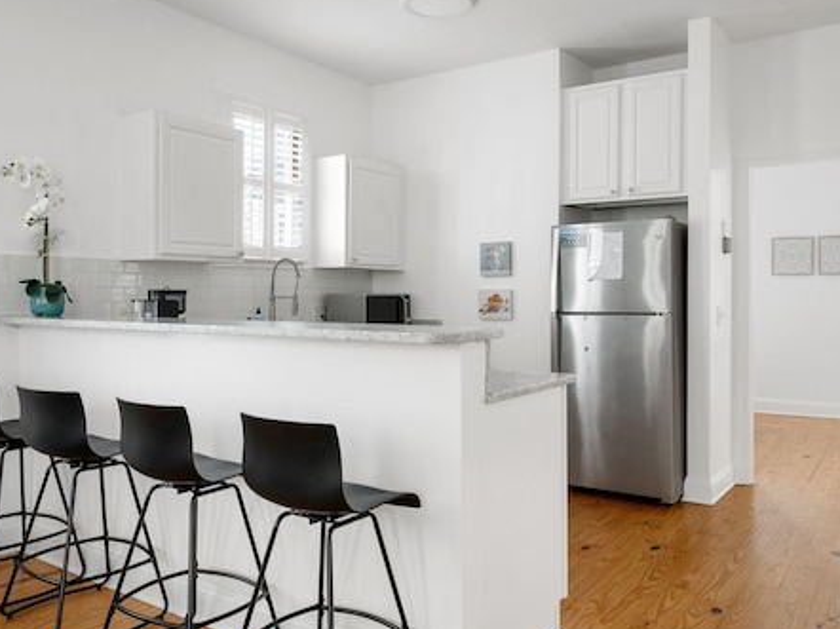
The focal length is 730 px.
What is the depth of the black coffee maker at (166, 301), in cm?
373.3
